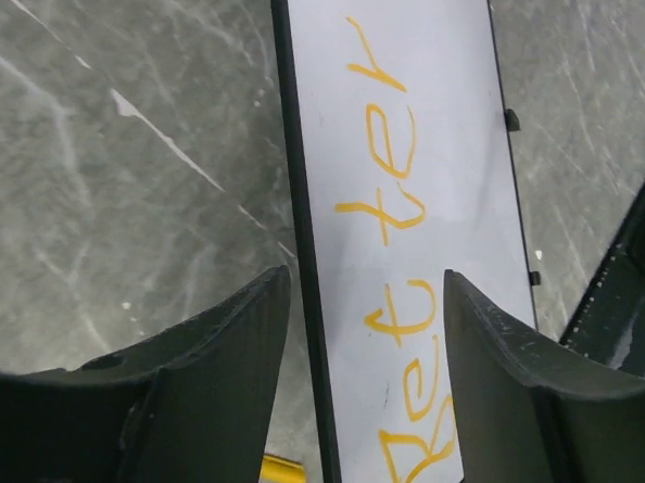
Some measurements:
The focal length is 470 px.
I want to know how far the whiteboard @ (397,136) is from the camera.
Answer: Depth: 0.251 meters.
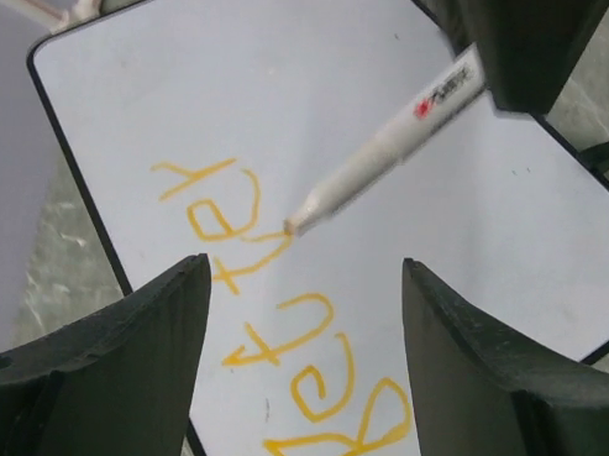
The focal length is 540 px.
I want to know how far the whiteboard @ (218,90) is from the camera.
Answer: Depth: 0.393 meters.
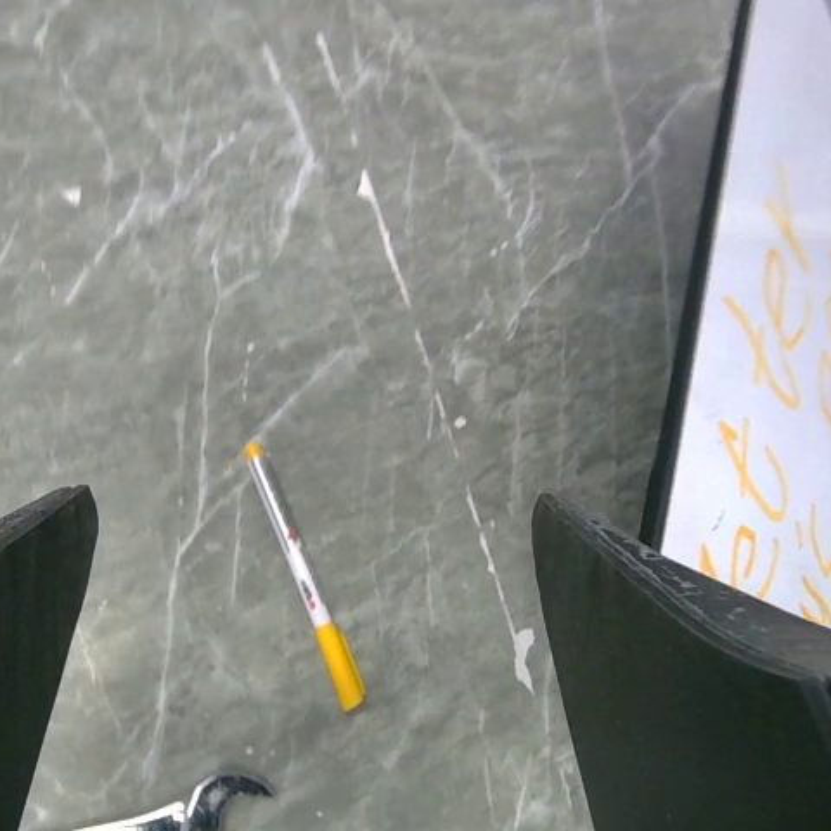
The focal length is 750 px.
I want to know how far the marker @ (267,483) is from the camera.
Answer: Depth: 0.396 meters.
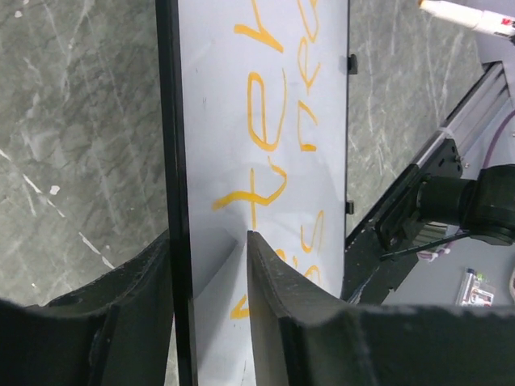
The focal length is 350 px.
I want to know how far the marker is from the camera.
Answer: Depth: 0.173 meters.
